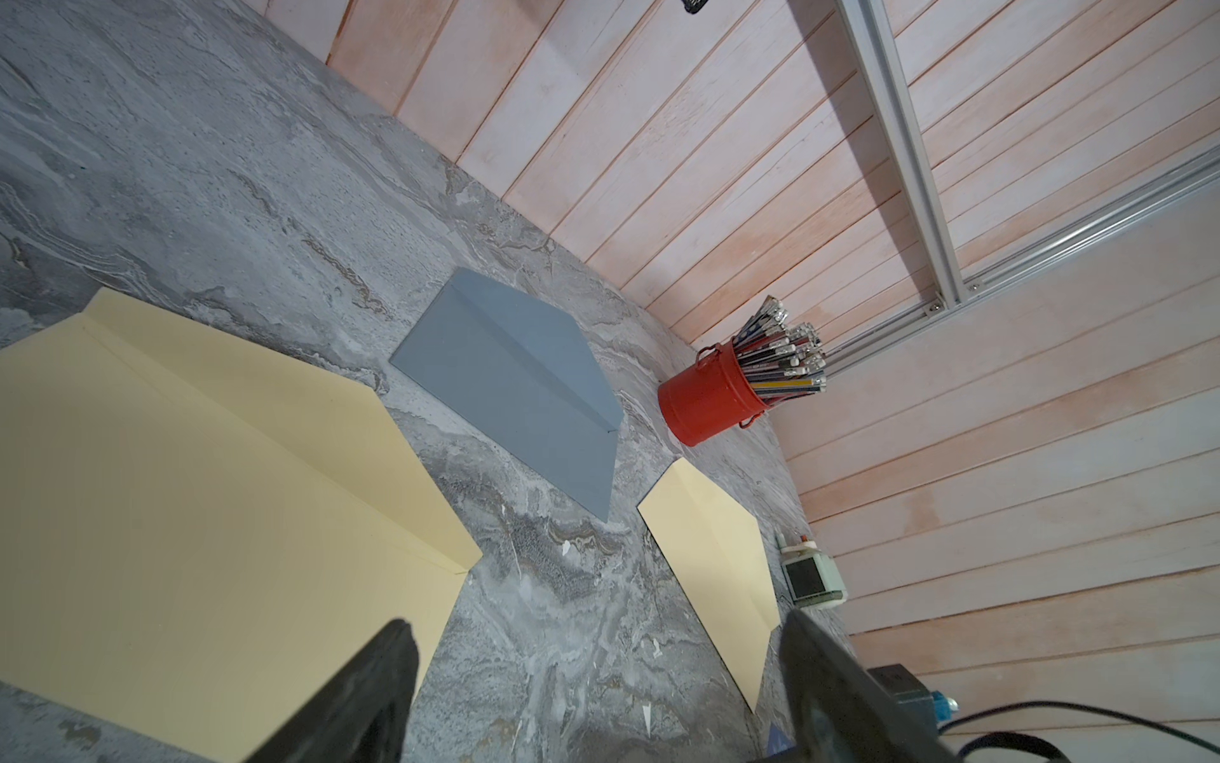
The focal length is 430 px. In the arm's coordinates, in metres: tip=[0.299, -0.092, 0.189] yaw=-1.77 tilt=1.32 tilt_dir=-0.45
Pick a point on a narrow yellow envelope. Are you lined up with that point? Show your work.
Narrow yellow envelope: at (230, 522)
Where the gripper would land, going straight down: (321, 724)
Offset right in the picture ≈ -0.067 m
Offset up in the picture ≈ 0.065 m
Picture right, in the arm's axes = (cos(yaw), sin(yaw)) = (cos(-1.77), sin(-1.77)) = (-0.198, -0.980)
Picture up, in the arm's axes = (-sin(yaw), cos(yaw)) = (0.980, -0.198)
Move = offset right × picture right + offset up × picture up = -0.067 × (-0.198, -0.980) + 0.065 × (0.980, -0.198) = (0.077, 0.053) m
New position = tip + move = (0.299, -0.092) + (0.077, 0.053) = (0.376, -0.039) m
Distance to move = √(0.077² + 0.053²) = 0.093 m
Lined up (within 0.02 m)? 0.093 ≥ 0.02, so no
